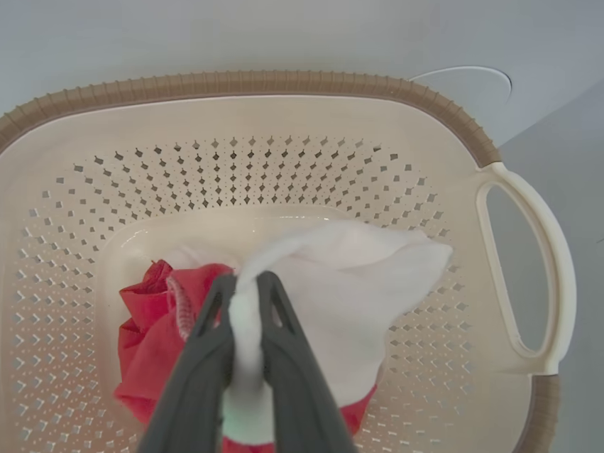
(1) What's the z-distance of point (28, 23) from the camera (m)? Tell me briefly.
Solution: From the lens, point (28, 23) is about 0.183 meters away.
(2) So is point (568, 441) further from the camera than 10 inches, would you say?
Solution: Yes.
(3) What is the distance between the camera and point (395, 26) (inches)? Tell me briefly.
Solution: From the viewpoint of this photo, point (395, 26) is 9.3 inches away.
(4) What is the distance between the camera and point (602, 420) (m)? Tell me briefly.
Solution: Point (602, 420) is at a depth of 0.412 meters.
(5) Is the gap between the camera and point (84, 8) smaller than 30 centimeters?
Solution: Yes.
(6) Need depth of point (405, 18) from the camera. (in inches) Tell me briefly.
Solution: Along the camera's viewing axis, point (405, 18) is 9.1 inches out.
